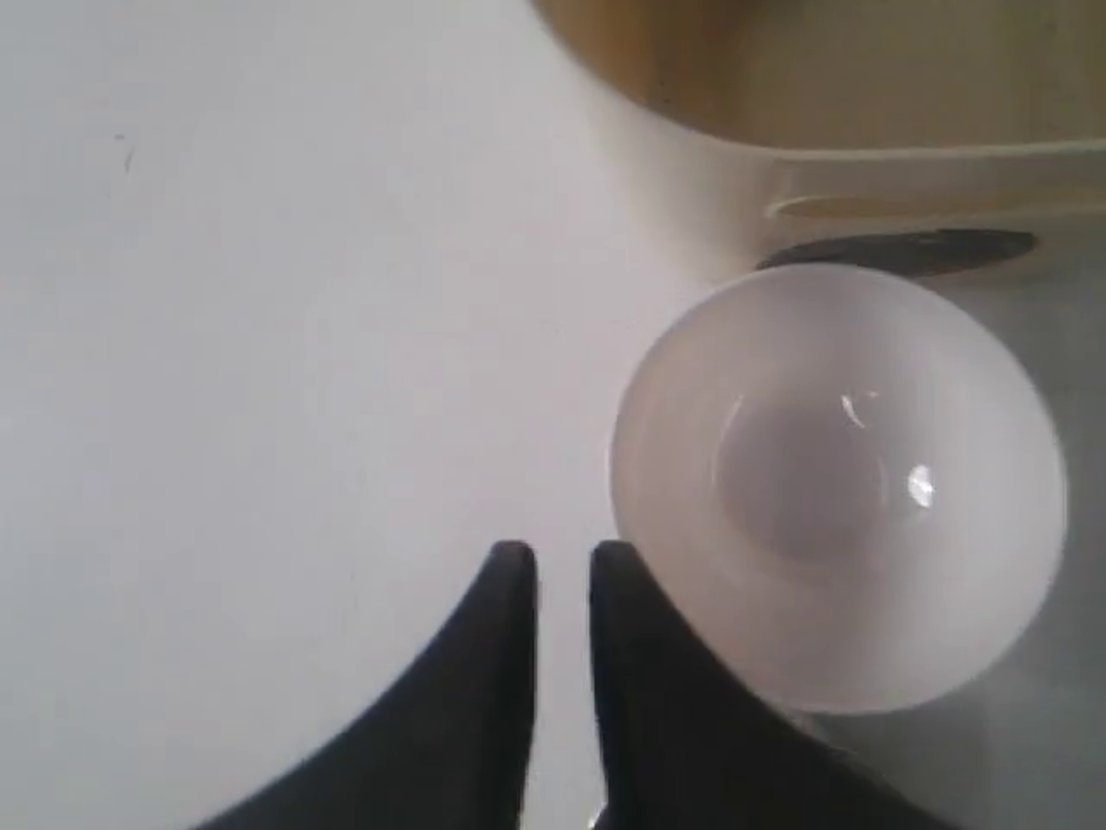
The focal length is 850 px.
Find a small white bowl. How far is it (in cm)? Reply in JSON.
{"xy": [839, 485], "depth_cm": 27.1}
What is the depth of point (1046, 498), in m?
0.212
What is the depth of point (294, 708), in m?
0.282
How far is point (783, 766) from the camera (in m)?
0.067
